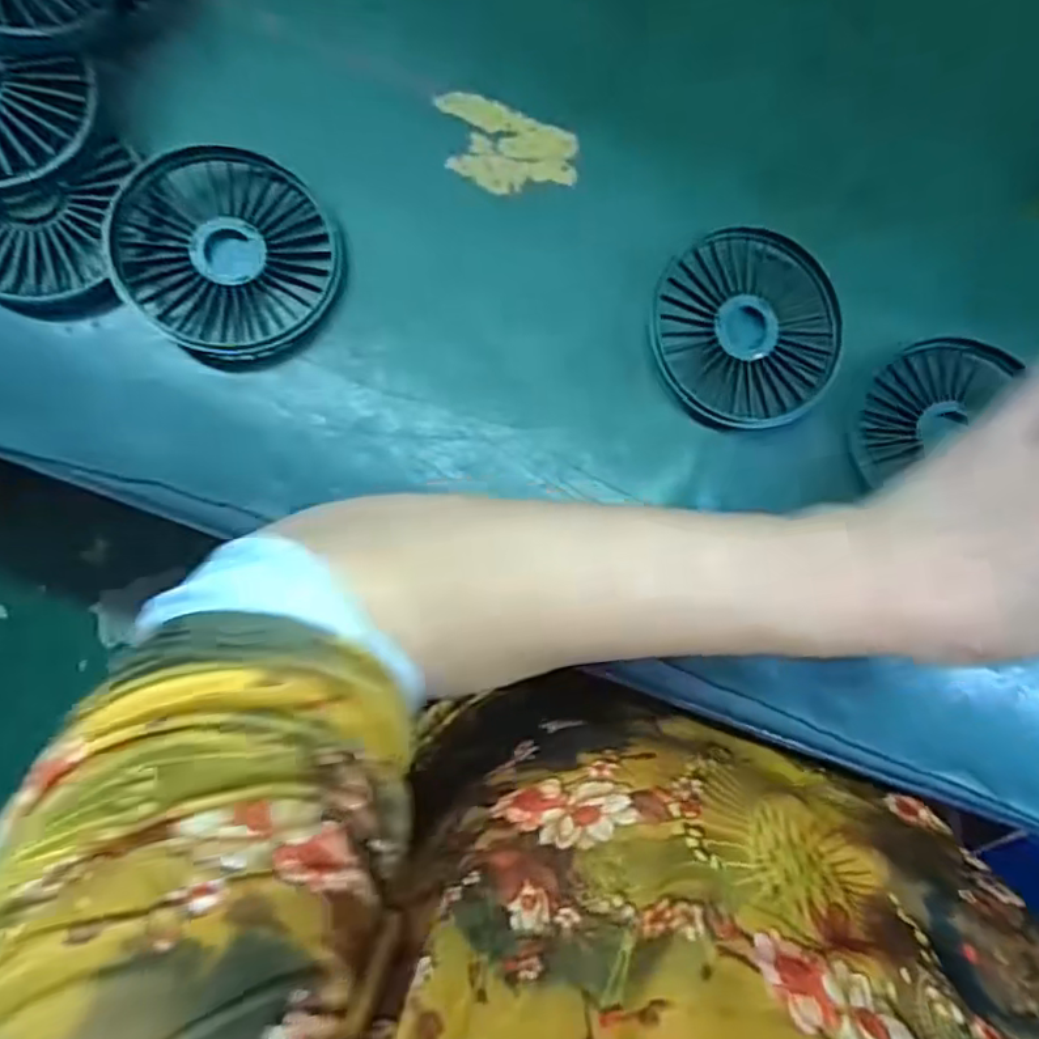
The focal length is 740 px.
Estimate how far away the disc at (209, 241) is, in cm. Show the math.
Edge pixels: (105, 254), (344, 254)
Actual size ≈ 10.2 cm
Size in pixels = 344 - 105 = 239 px
Distance = focal length * actual size / size in pixels = 740 * 10.2 / 239 = 31.6 cm
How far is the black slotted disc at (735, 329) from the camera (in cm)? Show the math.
Edge pixels: (746, 227), (746, 430)
Actual size ≈ 9.1 cm
Size in pixels = 430 - 227 = 203 px
Distance = focal length * actual size / size in pixels = 740 * 9.1 / 203 = 33.2 cm
